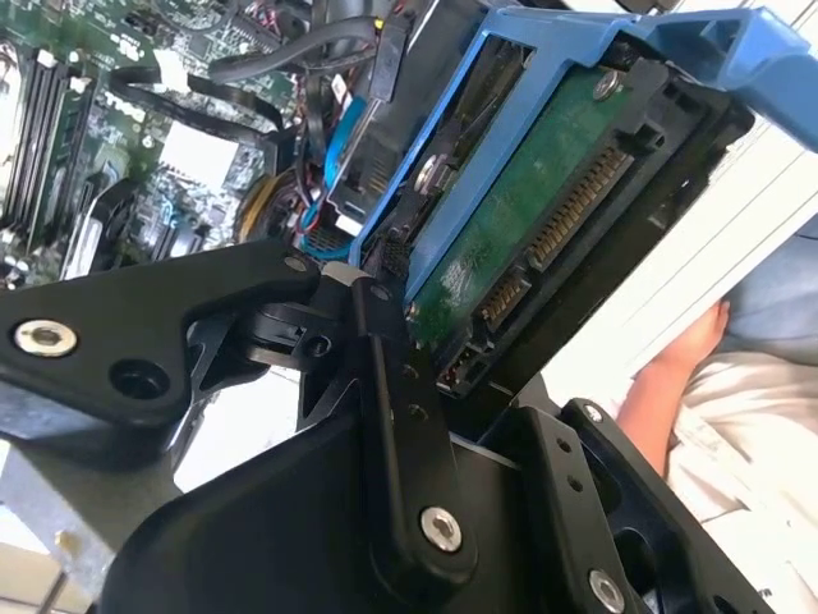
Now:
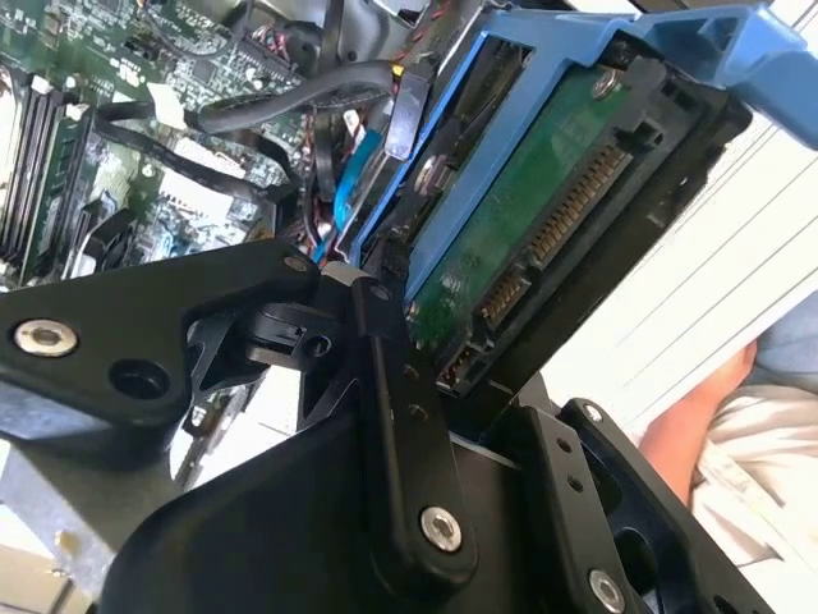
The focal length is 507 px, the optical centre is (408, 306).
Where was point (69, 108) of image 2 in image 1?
[73, 81]
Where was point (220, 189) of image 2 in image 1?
[225, 137]
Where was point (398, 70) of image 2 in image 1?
[379, 24]
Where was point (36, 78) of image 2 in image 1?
[41, 52]
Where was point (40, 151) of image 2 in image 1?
[45, 123]
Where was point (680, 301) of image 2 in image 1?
[649, 263]
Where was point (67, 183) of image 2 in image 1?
[70, 154]
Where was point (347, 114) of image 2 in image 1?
[335, 81]
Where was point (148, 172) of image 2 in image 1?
[148, 143]
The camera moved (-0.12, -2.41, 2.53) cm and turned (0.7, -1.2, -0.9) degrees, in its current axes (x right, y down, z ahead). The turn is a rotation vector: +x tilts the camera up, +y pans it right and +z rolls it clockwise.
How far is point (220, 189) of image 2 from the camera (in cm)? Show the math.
Same point in image 1: (225, 137)
Lens distortion: small
Corrected for the turn = (225, 137) rotated by (-0.7, 1.2, 0.9) degrees = (240, 142)
Disparity in y = 142 − 189 = -47 px
Pixels from centre = 142 − 306 = -164 px
Depth = (focal length × move down − pixels from centre × move ahead) ÷ disparity = (507 × (-2.41) − (-164) × 2.53) ÷ (-47) = (-1221.87 − (-414.92)) ÷ (-47) = -806.95 ÷ (-47) = 17.2 cm
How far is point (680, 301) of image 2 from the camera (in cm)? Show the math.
Same point in image 1: (649, 263)
Lens distortion: small
Corrected for the turn = (649, 263) rotated by (-0.7, 1.2, 0.9) degrees = (663, 273)
Disparity in y = 273 − 301 = -28 px
Pixels from centre = 273 − 306 = -33 px
Depth = (focal length × move down − pixels from centre × move ahead) ÷ disparity = (507 × (-2.41) − (-33) × 2.53) ÷ (-28) = (-1221.87 − (-83.49)) ÷ (-28) = -1138.38 ÷ (-28) = 40.7 cm
